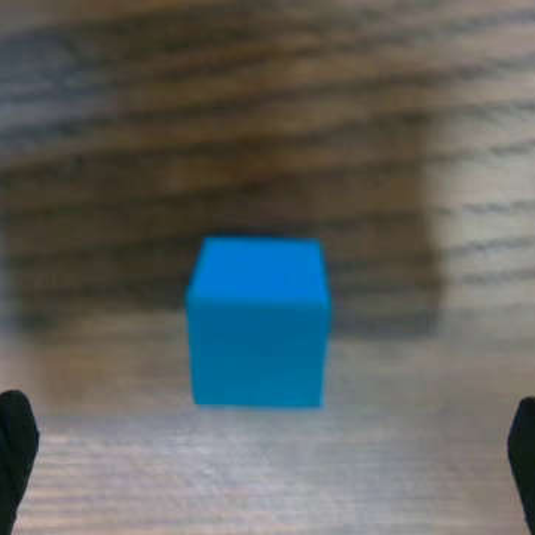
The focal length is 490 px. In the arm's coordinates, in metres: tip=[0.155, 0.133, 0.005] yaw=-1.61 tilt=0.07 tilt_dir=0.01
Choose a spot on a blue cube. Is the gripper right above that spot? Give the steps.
Blue cube: pixel (259, 318)
Spot straight below the gripper: (271, 422)
Offset right in the image ≈ -0.002 m
Offset up in the image ≈ 0.025 m
Image right, in the arm's axes = (cos(yaw), sin(yaw)) = (cos(-1.61), sin(-1.61)) = (-0.039, -0.999)
Image up, in the arm's axes = (-sin(yaw), cos(yaw)) = (0.999, -0.039)
Move = offset right * image right + offset up * image up = -0.002 * (-0.039, -0.999) + 0.025 * (0.999, -0.039) = (0.025, 0.001) m
Goal = tip + move = (0.155, 0.133) + (0.025, 0.001) = (0.180, 0.134) m
Length of the move = sqrt(0.025^2 + 0.001^2) = 0.025 m
Lined up (within 0.02 m)? 0.025 >= 0.02, so no
